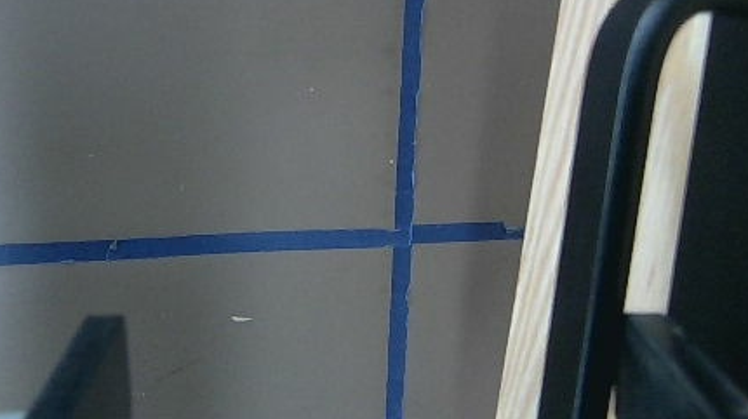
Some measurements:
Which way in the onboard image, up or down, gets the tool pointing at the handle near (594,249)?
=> Up.
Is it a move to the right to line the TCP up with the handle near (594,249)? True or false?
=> True.
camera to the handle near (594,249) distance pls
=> Around 5.4in.
